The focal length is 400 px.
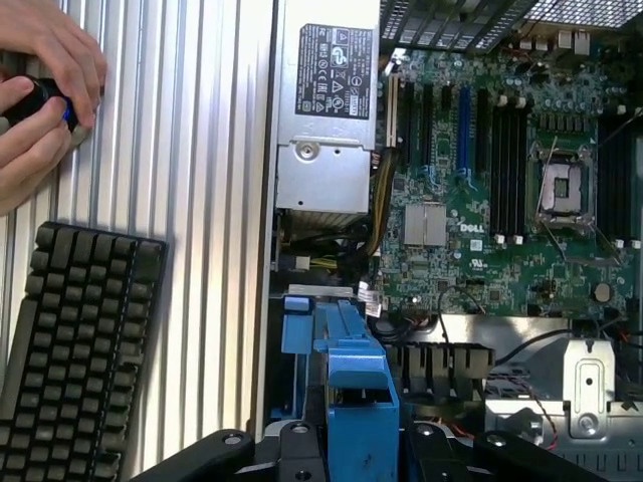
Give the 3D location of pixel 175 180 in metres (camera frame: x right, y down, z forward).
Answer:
(-0.156, -0.070, 0.423)

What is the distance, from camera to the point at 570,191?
42.8cm

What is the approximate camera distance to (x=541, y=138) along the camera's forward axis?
428mm

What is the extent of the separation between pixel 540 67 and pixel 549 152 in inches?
3.62

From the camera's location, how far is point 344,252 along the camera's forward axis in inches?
15.37

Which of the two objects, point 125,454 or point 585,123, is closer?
point 125,454

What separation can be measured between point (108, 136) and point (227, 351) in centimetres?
26.3

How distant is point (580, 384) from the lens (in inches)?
13.36

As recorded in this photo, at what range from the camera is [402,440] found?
101mm

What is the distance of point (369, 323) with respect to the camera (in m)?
0.410

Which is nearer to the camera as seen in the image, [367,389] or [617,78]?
[367,389]

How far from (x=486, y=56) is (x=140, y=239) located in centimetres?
41.6

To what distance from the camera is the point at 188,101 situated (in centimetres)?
42.7

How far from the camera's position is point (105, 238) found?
1.251 ft

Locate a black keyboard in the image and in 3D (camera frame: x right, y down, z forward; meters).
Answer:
[80, 352], at (-0.228, 0.102, 0.373)

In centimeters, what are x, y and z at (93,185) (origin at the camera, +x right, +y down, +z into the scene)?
(-24.0, -6.4, 41.4)

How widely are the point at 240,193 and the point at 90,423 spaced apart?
0.267 meters

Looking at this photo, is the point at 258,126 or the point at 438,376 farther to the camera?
the point at 258,126

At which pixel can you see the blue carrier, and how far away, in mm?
[355, 374], 107 mm
